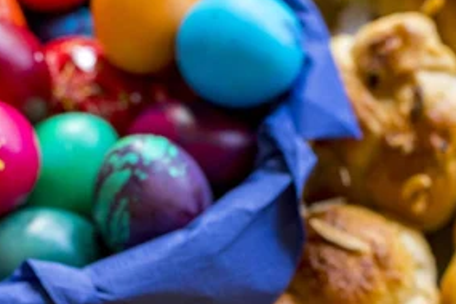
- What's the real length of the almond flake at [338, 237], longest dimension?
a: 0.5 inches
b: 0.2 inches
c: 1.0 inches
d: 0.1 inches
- c
